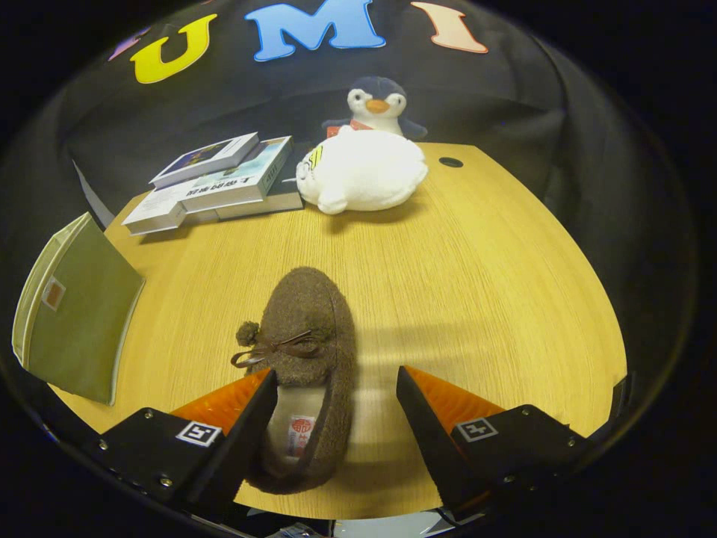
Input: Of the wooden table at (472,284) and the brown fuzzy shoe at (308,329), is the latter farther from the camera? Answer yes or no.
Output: No
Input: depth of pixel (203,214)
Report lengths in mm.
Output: 367
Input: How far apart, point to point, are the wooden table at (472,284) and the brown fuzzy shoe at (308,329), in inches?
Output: 7.4
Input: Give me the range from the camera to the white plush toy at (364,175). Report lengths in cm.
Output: 29.9
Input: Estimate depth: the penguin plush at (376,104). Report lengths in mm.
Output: 316
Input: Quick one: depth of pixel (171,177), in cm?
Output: 37.0
